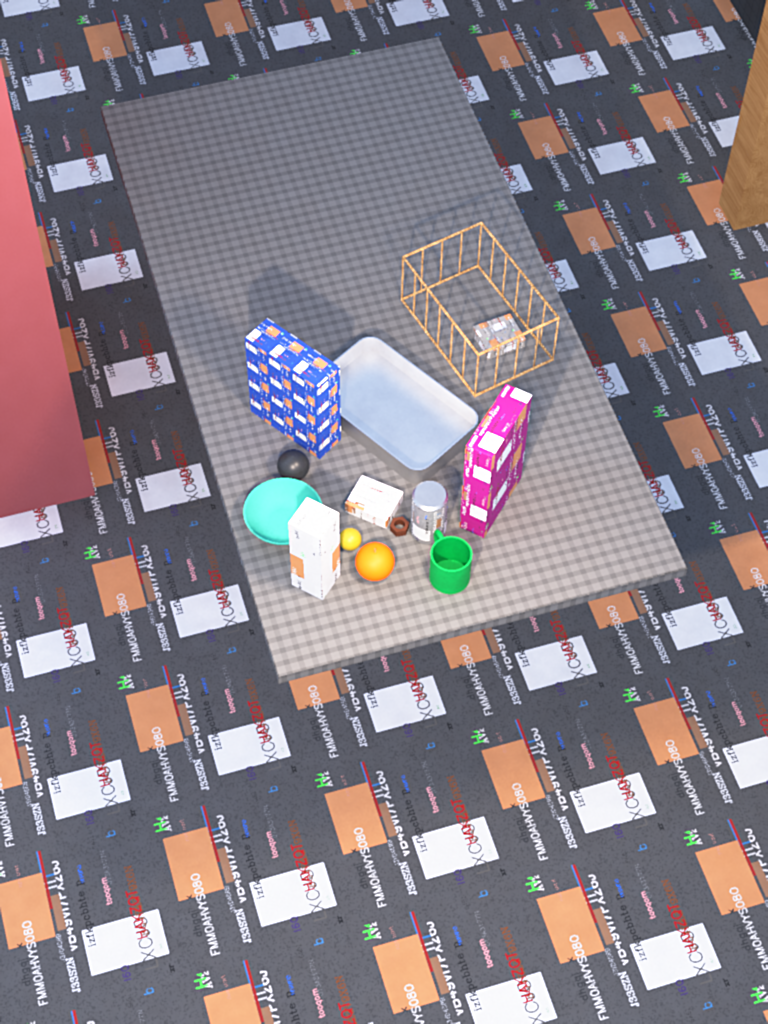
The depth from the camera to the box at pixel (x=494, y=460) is 3.25 meters.
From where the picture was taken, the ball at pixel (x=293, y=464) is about 3.47 meters away.
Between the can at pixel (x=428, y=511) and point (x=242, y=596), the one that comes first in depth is the can at pixel (x=428, y=511).
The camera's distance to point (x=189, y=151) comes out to 3.99 meters.
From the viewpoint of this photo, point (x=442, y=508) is 3.35 meters away.
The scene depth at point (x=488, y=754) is 4.17 meters.
